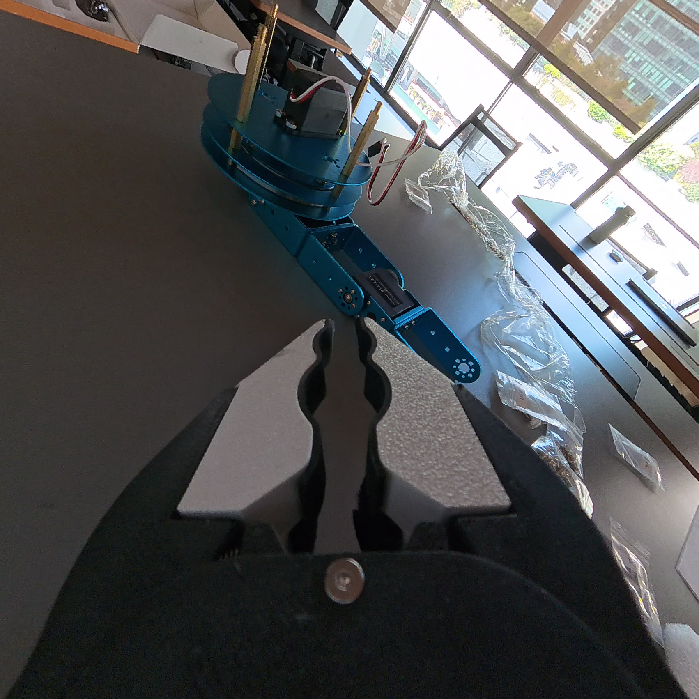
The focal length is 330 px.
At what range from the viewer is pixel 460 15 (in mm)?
3122

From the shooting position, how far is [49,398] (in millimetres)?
125

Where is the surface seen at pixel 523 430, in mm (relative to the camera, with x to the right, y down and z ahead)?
(140, 64, 264)

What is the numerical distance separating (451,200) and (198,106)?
34.5cm

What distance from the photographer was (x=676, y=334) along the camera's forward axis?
118.8cm

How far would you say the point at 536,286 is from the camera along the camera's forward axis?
0.48 meters

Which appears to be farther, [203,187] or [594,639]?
[203,187]

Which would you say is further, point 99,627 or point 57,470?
point 57,470

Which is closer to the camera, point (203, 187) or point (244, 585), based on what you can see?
point (244, 585)

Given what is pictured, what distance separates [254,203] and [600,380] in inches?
16.99

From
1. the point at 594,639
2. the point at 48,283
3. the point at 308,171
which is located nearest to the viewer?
the point at 594,639

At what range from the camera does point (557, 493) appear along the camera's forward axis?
66mm

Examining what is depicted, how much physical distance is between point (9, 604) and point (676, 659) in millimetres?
331

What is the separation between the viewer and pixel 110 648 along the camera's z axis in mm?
44

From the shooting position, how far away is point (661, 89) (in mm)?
2366

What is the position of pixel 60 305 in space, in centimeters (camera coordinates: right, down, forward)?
(-12.7, -1.9, 14.5)

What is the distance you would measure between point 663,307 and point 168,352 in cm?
170.7

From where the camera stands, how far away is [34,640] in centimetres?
9.3

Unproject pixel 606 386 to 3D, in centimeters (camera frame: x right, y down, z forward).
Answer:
(31.2, 4.4, 40.0)

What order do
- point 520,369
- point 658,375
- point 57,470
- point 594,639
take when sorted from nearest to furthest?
point 594,639
point 57,470
point 520,369
point 658,375

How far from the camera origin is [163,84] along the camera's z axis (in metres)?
0.29

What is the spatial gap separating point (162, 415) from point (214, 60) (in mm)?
1239

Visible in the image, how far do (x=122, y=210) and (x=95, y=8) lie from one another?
45.17 inches
